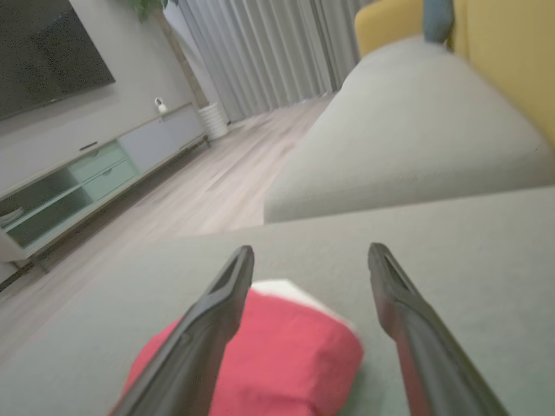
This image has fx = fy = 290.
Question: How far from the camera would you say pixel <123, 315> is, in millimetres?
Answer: 387 millimetres.

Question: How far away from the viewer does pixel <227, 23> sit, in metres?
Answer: Somewhere near 3.523 metres.

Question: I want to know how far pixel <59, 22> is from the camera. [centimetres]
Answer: I'd estimate 231.5 centimetres.

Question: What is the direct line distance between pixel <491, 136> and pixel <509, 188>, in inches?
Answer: Around 4.2 inches, point to point.

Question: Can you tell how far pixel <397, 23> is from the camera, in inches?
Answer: Somewhere near 87.8 inches.

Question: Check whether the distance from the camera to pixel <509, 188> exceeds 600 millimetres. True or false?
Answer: false

